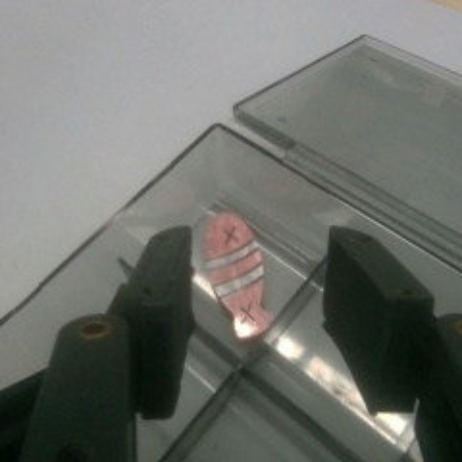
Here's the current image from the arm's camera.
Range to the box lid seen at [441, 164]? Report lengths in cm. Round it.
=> 19 cm
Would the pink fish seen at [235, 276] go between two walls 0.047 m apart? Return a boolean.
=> true
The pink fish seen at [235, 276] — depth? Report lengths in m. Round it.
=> 0.17 m
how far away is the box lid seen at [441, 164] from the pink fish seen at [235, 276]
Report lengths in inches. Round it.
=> 4 in
